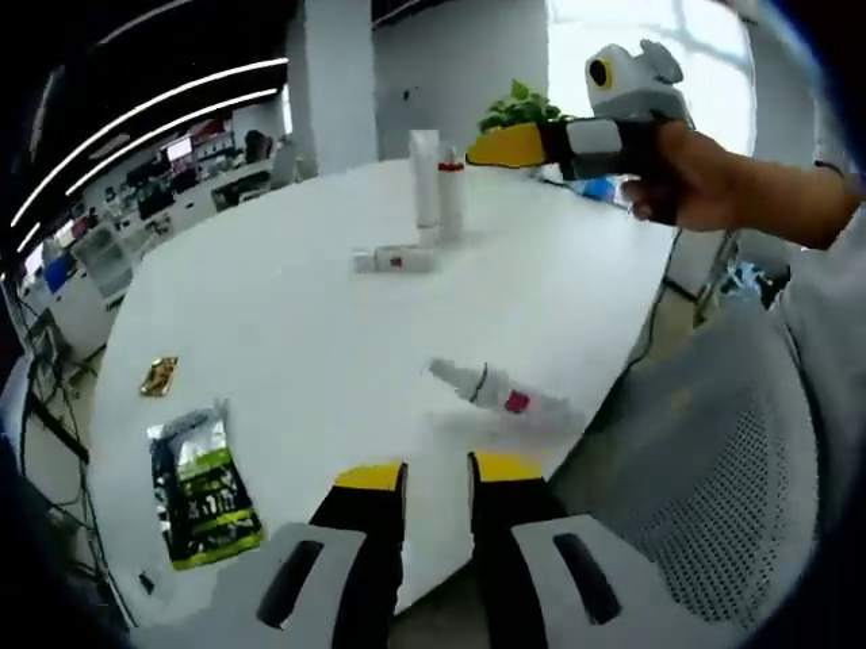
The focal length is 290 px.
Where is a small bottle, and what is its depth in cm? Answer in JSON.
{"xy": [389, 257], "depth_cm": 37.2}
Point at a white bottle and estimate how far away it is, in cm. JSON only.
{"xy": [452, 199], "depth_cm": 40.9}
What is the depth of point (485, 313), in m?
0.320
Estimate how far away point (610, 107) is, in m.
0.138
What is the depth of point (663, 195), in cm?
15.4
